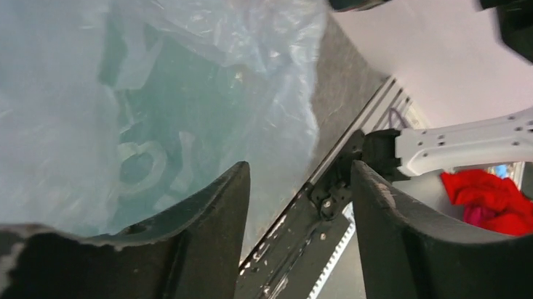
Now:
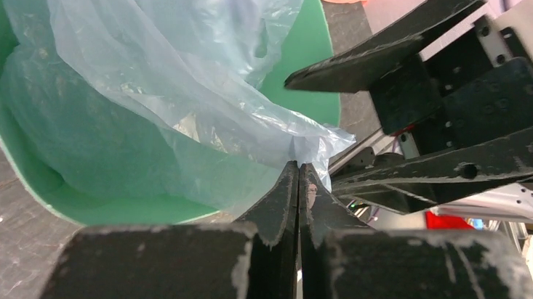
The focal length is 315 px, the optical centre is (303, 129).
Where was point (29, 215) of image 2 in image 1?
out of view
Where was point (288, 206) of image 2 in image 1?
on the gripper
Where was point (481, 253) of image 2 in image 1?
on the gripper
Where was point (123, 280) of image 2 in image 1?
on the gripper
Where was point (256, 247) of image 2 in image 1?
on the gripper
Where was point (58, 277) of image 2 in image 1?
on the gripper
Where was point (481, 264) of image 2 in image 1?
on the gripper
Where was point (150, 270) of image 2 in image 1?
on the gripper
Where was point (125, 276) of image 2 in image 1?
on the gripper
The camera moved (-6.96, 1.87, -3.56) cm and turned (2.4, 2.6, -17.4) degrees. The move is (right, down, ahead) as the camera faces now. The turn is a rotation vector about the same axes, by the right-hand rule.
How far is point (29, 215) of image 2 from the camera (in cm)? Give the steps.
Match in image 1: out of view, so can't triangulate
Estimated depth ≈ 31.5 cm
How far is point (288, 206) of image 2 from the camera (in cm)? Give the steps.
Match in image 1: it moves with the camera, so can't triangulate
Estimated depth ≈ 9.1 cm
